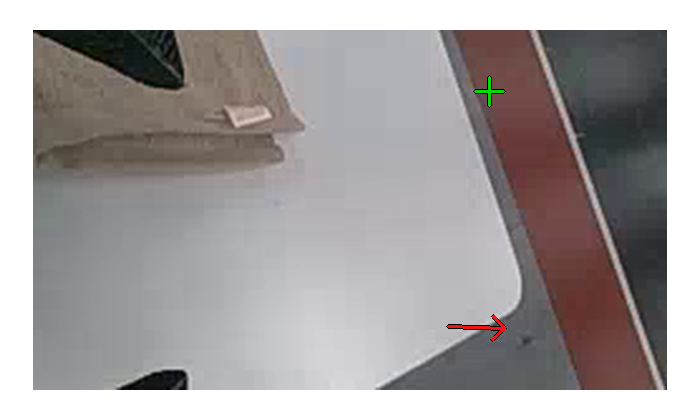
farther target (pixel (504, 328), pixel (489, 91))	pixel (489, 91)
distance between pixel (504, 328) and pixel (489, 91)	1.08 m
